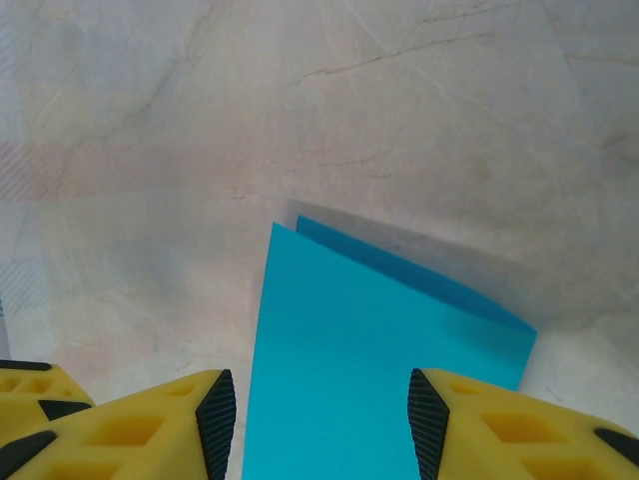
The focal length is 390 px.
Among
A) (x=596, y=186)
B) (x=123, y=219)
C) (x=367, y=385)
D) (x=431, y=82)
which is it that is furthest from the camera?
(x=123, y=219)

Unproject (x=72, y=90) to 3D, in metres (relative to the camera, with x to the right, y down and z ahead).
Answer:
(-0.171, -0.106, 0.274)

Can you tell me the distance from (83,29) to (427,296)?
271 millimetres

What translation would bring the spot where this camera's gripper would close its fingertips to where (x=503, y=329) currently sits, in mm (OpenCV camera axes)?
(51, -10, 16)

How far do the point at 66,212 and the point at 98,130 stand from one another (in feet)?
0.337

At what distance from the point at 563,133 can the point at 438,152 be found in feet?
0.105

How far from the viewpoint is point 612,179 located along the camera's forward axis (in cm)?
9.1

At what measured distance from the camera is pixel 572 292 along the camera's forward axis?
10.0 centimetres

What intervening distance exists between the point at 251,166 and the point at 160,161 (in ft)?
0.245

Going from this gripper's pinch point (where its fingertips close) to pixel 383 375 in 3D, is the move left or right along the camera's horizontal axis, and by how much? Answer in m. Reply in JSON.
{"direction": "right", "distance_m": 0.022}

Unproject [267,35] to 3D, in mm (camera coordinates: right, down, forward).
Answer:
(-18, -80, 151)

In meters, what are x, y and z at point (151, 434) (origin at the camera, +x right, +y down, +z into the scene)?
(-0.029, 0.035, 0.070)

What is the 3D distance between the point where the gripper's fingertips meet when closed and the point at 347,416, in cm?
6.1

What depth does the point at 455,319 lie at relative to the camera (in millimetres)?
114

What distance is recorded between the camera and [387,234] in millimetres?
132

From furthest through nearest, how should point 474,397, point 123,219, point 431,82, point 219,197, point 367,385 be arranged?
point 123,219 → point 219,197 → point 367,385 → point 431,82 → point 474,397

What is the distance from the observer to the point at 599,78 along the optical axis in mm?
89

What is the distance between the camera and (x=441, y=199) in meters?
0.118

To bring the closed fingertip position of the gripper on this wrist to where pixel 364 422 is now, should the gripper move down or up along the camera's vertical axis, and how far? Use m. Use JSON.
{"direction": "down", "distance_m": 0.030}

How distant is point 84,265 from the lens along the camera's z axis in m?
0.316

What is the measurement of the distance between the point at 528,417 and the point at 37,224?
1.443ft

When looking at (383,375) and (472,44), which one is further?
(383,375)

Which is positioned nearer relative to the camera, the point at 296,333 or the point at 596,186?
the point at 596,186

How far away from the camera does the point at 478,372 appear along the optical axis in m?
0.111

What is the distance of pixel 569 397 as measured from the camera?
0.105 meters

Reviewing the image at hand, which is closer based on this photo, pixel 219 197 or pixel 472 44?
pixel 472 44

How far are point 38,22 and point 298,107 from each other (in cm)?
27.4
